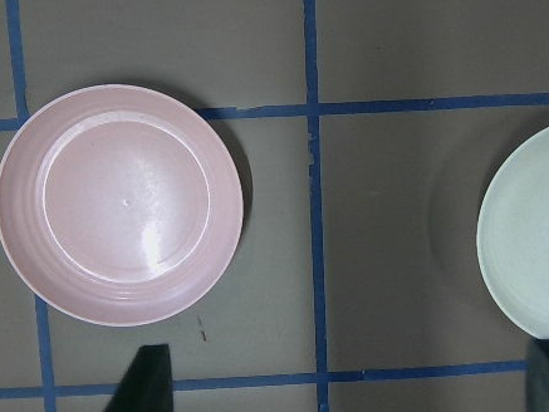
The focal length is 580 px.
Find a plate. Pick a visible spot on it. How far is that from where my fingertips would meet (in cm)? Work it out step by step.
Where the fingertips would meet: pixel (345, 354), depth ≈ 16.0 cm
Plate: pixel (118, 200), depth ≈ 50.1 cm
Forward = object depth - fingertip depth = 50.1 - 16.0 = 34.1 cm
Right of the fingertips ≈ -16.8 cm
Down from the fingertips ≈ -1.0 cm
Distance = sqrt(forward^2 + right^2 + down^2) = sqrt(34.1^2 + (-16.8)^2 + (-1.0)^2) = 38.0 cm
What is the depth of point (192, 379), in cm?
52.4
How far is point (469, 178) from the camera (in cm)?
50.9
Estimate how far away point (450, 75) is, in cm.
49.8
